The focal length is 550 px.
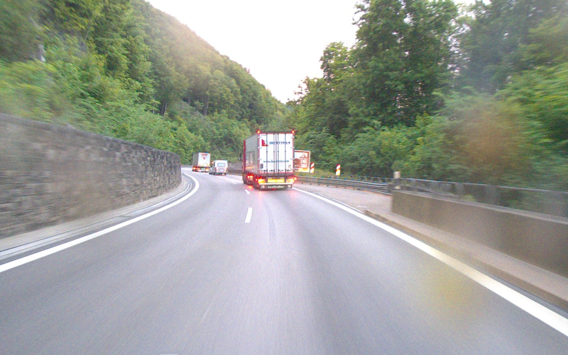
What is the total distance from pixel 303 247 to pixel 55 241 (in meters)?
5.58

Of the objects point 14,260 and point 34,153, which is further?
point 34,153

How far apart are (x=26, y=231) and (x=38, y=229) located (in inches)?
25.4

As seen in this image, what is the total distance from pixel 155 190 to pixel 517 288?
79.0ft

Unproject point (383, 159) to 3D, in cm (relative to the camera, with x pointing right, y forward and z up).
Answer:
(995, 5488, 175)

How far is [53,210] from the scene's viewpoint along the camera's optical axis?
48.3 feet

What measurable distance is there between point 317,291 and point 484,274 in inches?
106

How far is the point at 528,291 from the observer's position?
6857 mm

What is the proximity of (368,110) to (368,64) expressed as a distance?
17.7 feet

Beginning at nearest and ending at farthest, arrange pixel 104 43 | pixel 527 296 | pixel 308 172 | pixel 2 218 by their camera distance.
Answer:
pixel 527 296 → pixel 2 218 → pixel 104 43 → pixel 308 172

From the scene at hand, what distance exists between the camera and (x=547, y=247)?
7.92m

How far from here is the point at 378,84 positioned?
68.8 metres

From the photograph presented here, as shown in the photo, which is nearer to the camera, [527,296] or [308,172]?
[527,296]

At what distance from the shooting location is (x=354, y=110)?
70.1 meters

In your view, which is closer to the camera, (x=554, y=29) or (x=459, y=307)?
(x=459, y=307)

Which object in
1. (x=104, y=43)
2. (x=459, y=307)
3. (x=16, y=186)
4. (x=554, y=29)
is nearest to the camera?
(x=459, y=307)

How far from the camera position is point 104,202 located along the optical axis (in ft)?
63.2

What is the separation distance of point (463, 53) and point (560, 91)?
45.3m

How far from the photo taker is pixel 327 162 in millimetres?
72978

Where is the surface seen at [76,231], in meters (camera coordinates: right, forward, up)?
(-5.22, 14.17, -1.29)

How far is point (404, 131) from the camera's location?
6155cm

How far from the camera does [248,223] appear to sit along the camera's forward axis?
16091mm

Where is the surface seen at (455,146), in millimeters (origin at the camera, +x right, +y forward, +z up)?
(10307, 32722, 1797)
